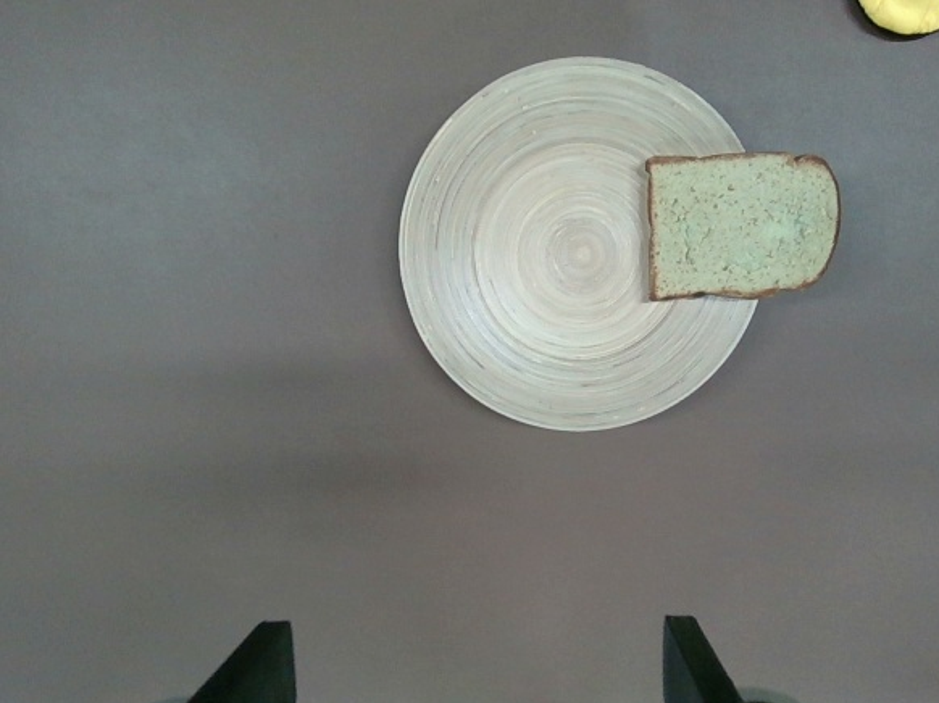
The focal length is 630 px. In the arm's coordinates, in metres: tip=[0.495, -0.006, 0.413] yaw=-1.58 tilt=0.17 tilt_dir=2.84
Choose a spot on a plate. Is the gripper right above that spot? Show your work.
Plate: at (525, 232)
Spot straight below the gripper: (531, 351)
Error right in the picture ≈ -0.004 m
Error up in the picture ≈ 0.103 m
Picture right, in the arm's axes = (cos(yaw), sin(yaw)) = (cos(-1.58), sin(-1.58)) = (-0.009, -1.000)
Picture up, in the arm's axes = (-sin(yaw), cos(yaw)) = (1.000, -0.009)
Move = error right × picture right + error up × picture up = -0.004 × (-0.009, -1.000) + 0.103 × (1.000, -0.009) = (0.103, 0.003) m
New position = tip + move = (0.495, -0.006) + (0.103, 0.003) = (0.598, -0.003) m
Distance to move = √(0.103² + 0.003²) = 0.103 m
Lined up (within 0.02 m)? 0.103 ≥ 0.02, so no
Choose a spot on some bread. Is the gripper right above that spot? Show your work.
Bread: at (744, 224)
Spot straight below the gripper: (531, 351)
Error right in the picture ≈ 0.170 m
Error up in the picture ≈ 0.106 m
Picture right, in the arm's axes = (cos(yaw), sin(yaw)) = (cos(-1.58), sin(-1.58)) = (-0.009, -1.000)
Picture up, in the arm's axes = (-sin(yaw), cos(yaw)) = (1.000, -0.009)
Move = error right × picture right + error up × picture up = 0.170 × (-0.009, -1.000) + 0.106 × (1.000, -0.009) = (0.104, -0.171) m
New position = tip + move = (0.495, -0.006) + (0.104, -0.171) = (0.599, -0.177) m
Distance to move = √(0.104² + (-0.171)²) = 0.200 m
Lined up (within 0.02 m)? 0.200 ≥ 0.02, so no
